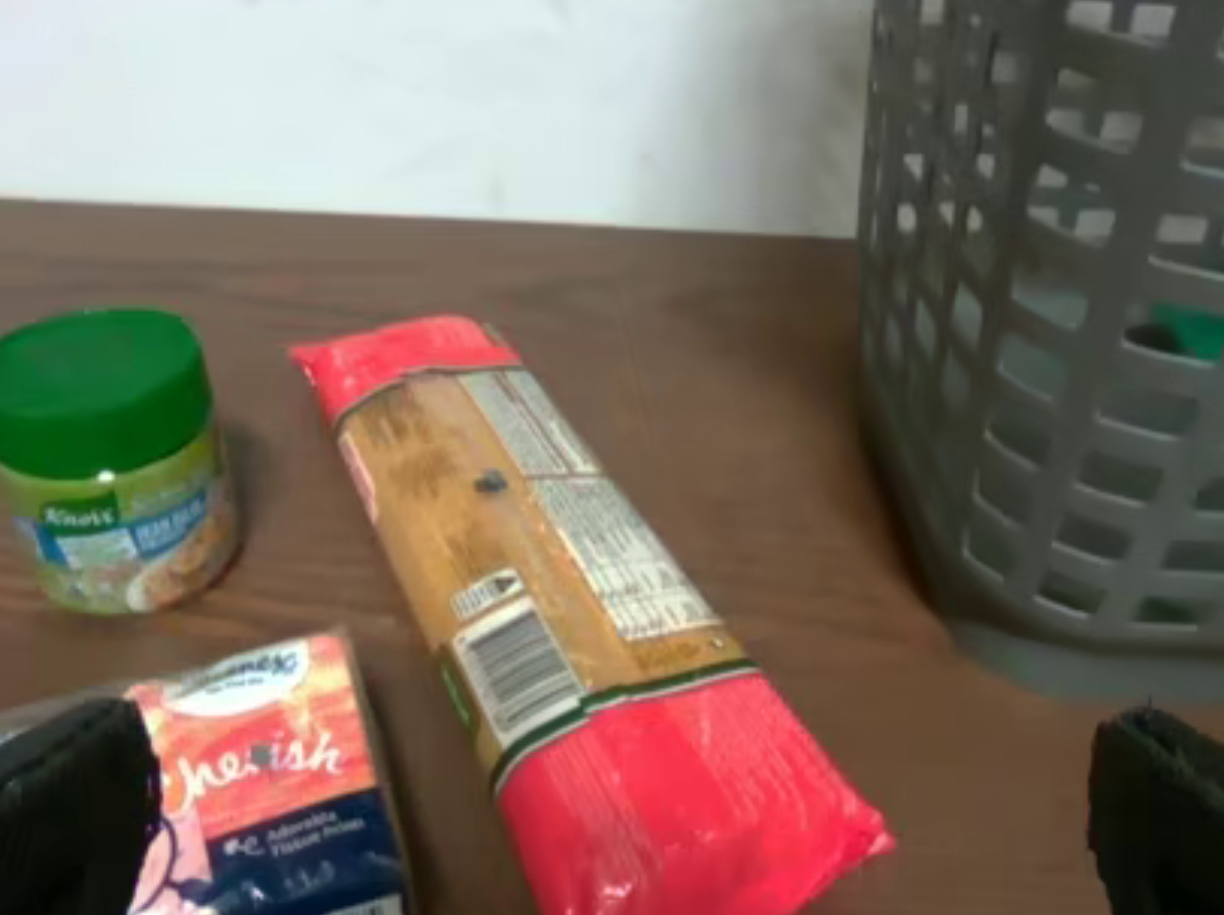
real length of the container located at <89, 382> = 4 in.
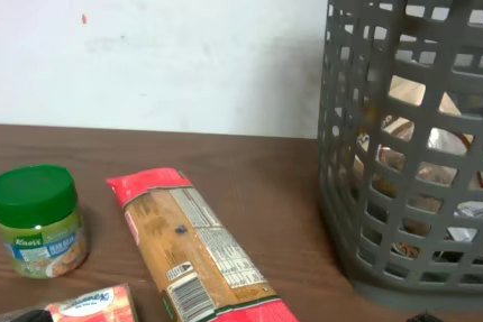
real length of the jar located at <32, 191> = 4 in.
